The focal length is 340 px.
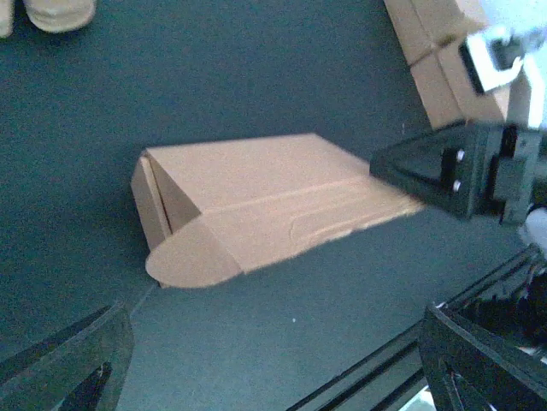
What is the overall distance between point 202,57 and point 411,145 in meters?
0.247

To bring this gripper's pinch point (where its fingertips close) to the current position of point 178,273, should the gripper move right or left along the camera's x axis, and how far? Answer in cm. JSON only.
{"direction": "left", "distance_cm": 5.0}

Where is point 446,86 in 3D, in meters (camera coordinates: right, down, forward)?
(0.294, -0.208, 0.568)

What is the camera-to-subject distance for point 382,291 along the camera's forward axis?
39.1cm

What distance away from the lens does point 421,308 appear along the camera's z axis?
0.417 meters

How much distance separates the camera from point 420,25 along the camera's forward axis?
0.599 meters

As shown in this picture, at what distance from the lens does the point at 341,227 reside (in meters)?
0.207

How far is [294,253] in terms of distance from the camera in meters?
0.178

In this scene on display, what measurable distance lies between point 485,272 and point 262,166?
449 millimetres

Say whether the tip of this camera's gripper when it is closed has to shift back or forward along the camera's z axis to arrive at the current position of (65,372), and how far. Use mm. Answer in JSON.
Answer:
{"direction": "back", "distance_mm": 29}

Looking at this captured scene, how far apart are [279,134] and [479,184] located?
0.220 m

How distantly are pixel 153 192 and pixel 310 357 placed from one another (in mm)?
208

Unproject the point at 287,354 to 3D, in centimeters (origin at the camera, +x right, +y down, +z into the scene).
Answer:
(1.2, 13.3, 30.3)

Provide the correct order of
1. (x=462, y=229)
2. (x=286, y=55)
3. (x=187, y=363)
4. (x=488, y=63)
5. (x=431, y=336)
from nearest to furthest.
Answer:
(x=431, y=336) → (x=488, y=63) → (x=187, y=363) → (x=286, y=55) → (x=462, y=229)

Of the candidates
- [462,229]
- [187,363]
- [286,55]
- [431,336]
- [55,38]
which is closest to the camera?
[431,336]

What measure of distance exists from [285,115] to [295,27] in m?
0.160

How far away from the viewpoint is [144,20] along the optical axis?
0.343 meters

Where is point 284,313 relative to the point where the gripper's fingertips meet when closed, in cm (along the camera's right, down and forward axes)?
(0.9, 6.6, 22.0)

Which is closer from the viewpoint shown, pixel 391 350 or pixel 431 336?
pixel 431 336

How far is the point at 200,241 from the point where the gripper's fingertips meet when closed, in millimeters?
90

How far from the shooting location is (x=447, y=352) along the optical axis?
80mm

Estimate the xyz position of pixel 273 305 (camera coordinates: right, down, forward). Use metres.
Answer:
(-0.001, 0.090, 0.312)

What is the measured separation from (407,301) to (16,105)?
435mm

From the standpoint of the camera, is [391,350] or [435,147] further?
[391,350]

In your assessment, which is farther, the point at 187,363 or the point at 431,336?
the point at 187,363

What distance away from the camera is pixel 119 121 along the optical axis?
0.962ft

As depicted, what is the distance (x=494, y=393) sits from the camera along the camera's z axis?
2.52 inches
